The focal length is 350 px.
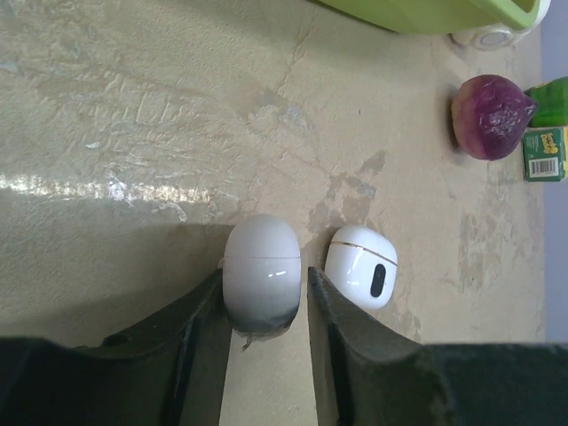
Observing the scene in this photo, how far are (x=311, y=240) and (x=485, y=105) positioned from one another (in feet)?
0.681

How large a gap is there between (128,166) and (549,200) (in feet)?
2.422

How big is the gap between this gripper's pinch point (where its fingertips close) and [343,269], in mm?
50

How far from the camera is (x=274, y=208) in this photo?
0.566 feet

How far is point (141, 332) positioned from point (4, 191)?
6.6cm

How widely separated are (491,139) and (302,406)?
0.848ft

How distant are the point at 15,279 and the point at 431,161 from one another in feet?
0.948

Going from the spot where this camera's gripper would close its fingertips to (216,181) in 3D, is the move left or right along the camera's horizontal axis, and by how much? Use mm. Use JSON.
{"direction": "left", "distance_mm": 23}

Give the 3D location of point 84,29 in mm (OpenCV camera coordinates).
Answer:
(-69, -63, 115)

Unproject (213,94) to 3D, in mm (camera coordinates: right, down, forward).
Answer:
(-33, -52, 149)

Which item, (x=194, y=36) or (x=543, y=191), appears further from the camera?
(x=543, y=191)

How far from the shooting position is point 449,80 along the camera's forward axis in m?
0.326

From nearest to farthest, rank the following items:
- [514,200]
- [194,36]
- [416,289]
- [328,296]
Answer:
[328,296], [194,36], [416,289], [514,200]

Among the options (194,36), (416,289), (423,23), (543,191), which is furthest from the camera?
(543,191)

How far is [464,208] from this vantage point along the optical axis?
1.138 ft

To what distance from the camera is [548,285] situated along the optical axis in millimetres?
632

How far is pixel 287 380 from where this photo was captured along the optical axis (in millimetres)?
177

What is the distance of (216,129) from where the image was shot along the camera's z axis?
0.493 feet

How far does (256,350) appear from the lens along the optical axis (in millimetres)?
164

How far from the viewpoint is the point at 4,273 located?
0.329 feet

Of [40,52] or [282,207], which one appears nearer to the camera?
[40,52]

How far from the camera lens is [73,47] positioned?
113 mm

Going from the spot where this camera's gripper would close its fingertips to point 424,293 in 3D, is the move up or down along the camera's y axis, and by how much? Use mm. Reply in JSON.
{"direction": "down", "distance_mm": 39}

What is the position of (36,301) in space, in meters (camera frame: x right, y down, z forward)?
(-0.078, 0.026, 0.105)

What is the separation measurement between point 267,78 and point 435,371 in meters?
0.163

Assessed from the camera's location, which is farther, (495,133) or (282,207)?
(495,133)

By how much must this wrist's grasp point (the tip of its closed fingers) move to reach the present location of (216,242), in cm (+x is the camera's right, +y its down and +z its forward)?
(-2.4, -1.3, 0.1)
